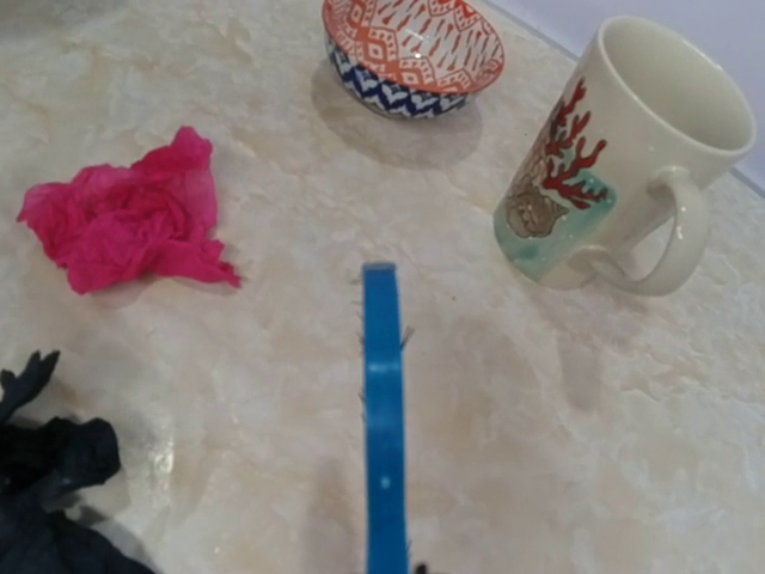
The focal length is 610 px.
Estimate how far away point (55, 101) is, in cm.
32.7
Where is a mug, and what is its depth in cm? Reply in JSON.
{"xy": [649, 122], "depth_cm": 24.0}
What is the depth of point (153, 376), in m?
0.266
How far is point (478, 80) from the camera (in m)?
0.377
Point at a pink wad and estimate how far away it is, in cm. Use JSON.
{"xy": [112, 226], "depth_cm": 26.2}
